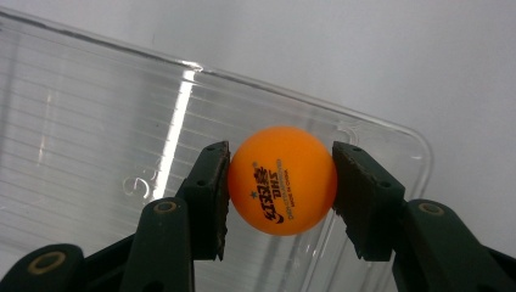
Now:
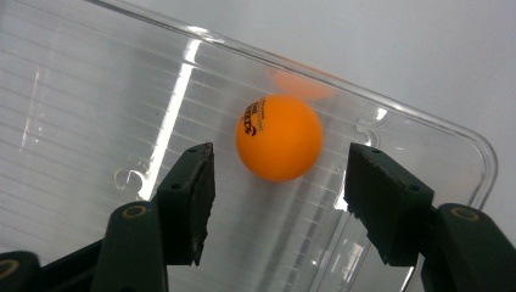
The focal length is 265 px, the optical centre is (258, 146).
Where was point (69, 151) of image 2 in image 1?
[82, 164]
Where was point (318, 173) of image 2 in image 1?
hidden
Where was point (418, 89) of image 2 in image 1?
[391, 91]
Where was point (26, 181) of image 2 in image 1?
[45, 193]
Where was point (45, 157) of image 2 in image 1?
[61, 170]
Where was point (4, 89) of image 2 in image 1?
[21, 112]
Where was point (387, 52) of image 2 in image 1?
[362, 60]
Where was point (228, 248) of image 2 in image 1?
[230, 243]
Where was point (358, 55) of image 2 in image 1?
[336, 64]
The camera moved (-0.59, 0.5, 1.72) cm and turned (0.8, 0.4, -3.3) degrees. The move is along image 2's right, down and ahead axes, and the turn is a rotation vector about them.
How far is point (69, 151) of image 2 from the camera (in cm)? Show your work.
Same point in image 1: (82, 164)
Lens distortion: small
Without the rotation = (82, 164) rotated by (-0.8, -0.4, 3.3) degrees = (78, 158)
Parallax in x = 78 − 69 = 9 px, too small to triangulate
Estimated depth ≈ 16.5 cm
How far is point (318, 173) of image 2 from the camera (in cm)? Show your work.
Same point in image 1: hidden, so can't triangulate
Estimated depth ≈ 15.4 cm
